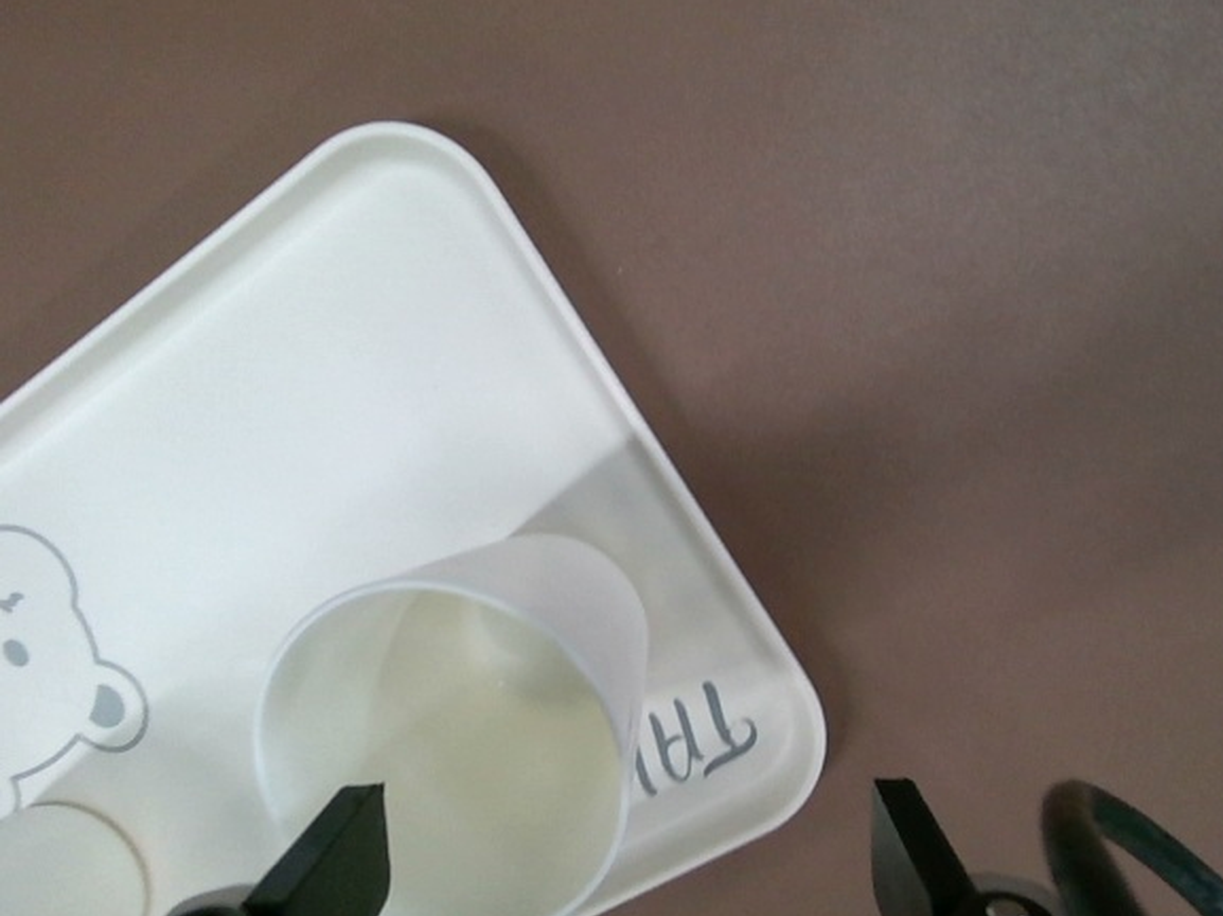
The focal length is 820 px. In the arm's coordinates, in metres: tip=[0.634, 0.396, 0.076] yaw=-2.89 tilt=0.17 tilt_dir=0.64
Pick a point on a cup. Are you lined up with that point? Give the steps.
Cup: pixel (456, 766)
Where the gripper would land: (628, 793)
Gap right in the image: about -0.052 m
Gap up in the image: about -0.016 m, ignoring height (the point only appears above the landing spot because of the viewpoint)
Image right, in the arm's axes = (cos(yaw), sin(yaw)) = (cos(-2.89), sin(-2.89)) = (-0.969, -0.249)
Image up, in the arm's axes = (-sin(yaw), cos(yaw)) = (0.249, -0.969)
Move = gap right * image right + gap up * image up = -0.052 * (-0.969, -0.249) + (-0.016) * (0.249, -0.969) = (0.046, 0.028) m
Goal = tip + move = (0.634, 0.396) + (0.046, 0.028) = (0.680, 0.424) m
Length of the move = sqrt(0.046^2 + 0.028^2) = 0.054 m
Lined up (within 0.02 m)? 0.054 >= 0.02, so no
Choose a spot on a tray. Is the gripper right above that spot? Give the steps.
Tray: pixel (318, 367)
Where the gripper would land: (628, 793)
Gap right in the image: about -0.105 m
Gap up in the image: about 0.083 m
Image right, in the arm's axes = (cos(yaw), sin(yaw)) = (cos(-2.89), sin(-2.89)) = (-0.969, -0.249)
Image up, in the arm's axes = (-sin(yaw), cos(yaw)) = (0.249, -0.969)
Move = gap right * image right + gap up * image up = -0.105 * (-0.969, -0.249) + 0.083 * (0.249, -0.969) = (0.122, -0.054) m
Goal = tip + move = (0.634, 0.396) + (0.122, -0.054) = (0.756, 0.342) m
Length of the move = sqrt(0.122^2 + (-0.054)^2) = 0.133 m
Lined up (within 0.02 m)? 0.133 >= 0.02, so no
